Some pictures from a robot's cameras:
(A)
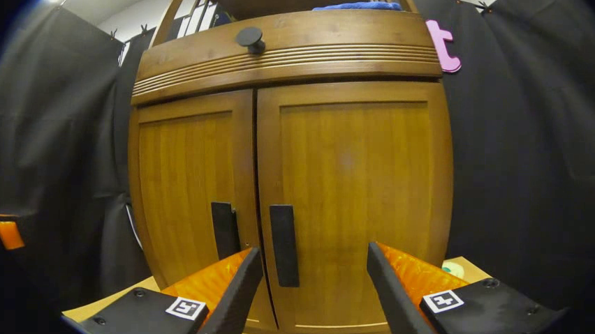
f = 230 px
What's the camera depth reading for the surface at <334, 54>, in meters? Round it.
about 0.29 meters

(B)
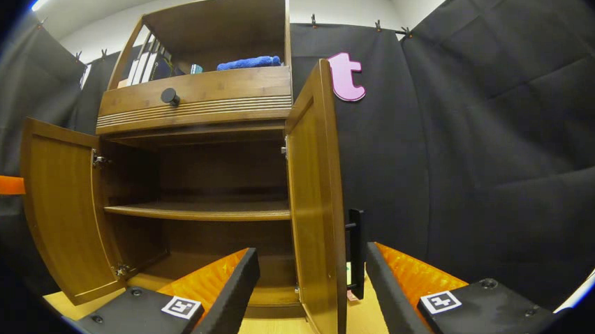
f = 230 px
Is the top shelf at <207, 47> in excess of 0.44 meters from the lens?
yes

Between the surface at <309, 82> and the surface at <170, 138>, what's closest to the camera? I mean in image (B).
the surface at <309, 82>

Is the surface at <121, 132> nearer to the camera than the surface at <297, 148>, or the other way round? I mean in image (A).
the surface at <297, 148>

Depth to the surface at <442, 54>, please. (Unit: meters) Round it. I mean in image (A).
about 0.68 meters

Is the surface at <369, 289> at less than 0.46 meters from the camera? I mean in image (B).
no

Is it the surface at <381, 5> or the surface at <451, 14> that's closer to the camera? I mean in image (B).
the surface at <451, 14>

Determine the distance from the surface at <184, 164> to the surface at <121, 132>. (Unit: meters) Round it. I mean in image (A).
about 0.87 meters

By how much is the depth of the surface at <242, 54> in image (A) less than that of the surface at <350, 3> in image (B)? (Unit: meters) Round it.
1.54 meters

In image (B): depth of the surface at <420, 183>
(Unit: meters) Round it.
about 0.99 meters

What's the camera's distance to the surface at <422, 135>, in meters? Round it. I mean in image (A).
about 0.27 meters

